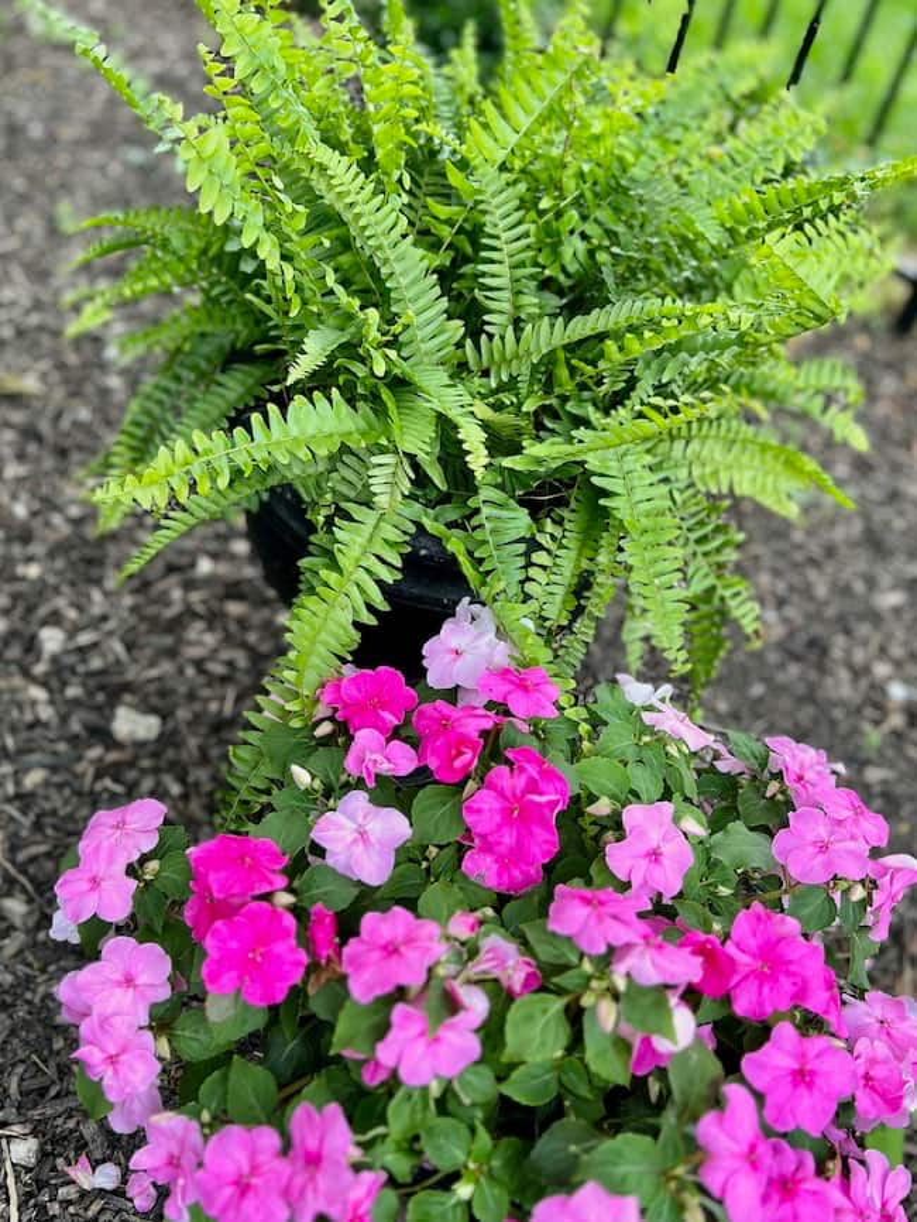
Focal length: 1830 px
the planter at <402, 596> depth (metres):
1.460
